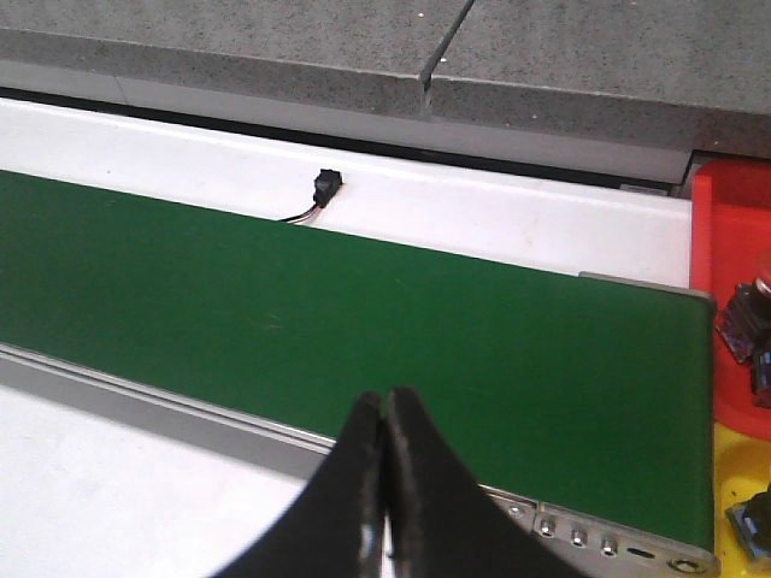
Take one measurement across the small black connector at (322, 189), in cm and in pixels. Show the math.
Physical span ≈ 3.7 cm
Opposite edges: (314, 202), (335, 171)
Span in the image = √((335 − 314)² + (202 − 171)²) = 37 px
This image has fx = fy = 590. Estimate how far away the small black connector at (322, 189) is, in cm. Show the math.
Distance = focal length × physical span ÷ span in the image = 590 × 3.7 ÷ 37 = 59.0 cm
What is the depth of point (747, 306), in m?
0.38
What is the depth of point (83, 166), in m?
0.63
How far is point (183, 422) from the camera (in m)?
0.41
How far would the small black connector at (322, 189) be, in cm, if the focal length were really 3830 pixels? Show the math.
Distance = focal length × physical span ÷ span in the image = 3830 × 3.7 ÷ 37 = 383.0 cm
